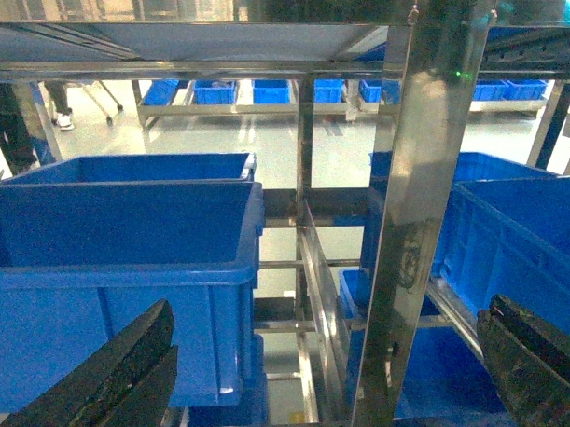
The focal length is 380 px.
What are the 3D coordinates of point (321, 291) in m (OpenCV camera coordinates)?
(0.063, 0.135, 0.648)

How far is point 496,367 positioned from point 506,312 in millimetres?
15

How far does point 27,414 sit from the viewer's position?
0.064 metres

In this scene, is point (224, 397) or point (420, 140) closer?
point (420, 140)

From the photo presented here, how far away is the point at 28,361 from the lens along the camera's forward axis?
1.262 ft

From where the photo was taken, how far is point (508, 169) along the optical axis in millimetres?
899

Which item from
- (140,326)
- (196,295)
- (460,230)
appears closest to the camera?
(140,326)

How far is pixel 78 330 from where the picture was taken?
1.206 feet

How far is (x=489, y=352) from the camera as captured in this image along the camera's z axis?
96 millimetres

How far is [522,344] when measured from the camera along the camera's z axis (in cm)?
8.3

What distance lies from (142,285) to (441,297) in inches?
19.57

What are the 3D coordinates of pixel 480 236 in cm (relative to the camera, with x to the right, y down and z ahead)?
(26.9, 3.2, 50.7)

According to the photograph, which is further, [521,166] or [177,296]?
[521,166]

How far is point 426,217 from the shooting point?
0.693 feet

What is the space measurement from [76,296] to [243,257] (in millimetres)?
155

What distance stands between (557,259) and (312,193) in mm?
710

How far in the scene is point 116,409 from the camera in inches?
2.91

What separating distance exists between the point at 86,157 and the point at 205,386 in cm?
77.8

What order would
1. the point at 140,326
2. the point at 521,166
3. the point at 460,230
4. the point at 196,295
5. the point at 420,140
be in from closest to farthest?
the point at 140,326 < the point at 420,140 < the point at 196,295 < the point at 460,230 < the point at 521,166

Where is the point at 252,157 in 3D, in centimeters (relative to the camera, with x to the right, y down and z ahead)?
(-8.1, -14.1, 94.8)

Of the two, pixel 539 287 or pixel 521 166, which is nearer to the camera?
pixel 539 287

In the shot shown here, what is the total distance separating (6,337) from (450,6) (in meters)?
0.455

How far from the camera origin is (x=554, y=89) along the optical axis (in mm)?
924
